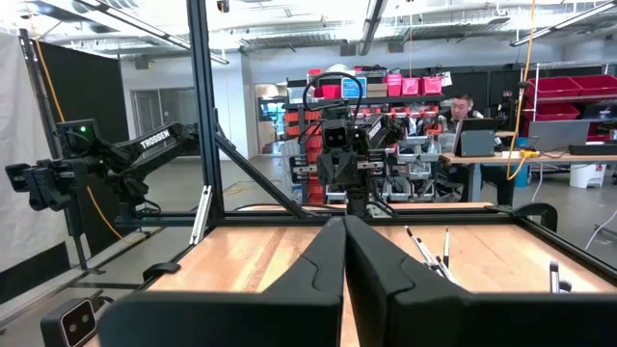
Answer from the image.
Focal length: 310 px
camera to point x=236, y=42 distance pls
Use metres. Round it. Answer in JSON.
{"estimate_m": 4.8}

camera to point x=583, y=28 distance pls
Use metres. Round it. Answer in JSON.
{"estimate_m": 4.4}

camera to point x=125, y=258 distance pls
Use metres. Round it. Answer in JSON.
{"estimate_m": 2.6}

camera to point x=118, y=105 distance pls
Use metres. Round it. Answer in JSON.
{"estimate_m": 3.0}

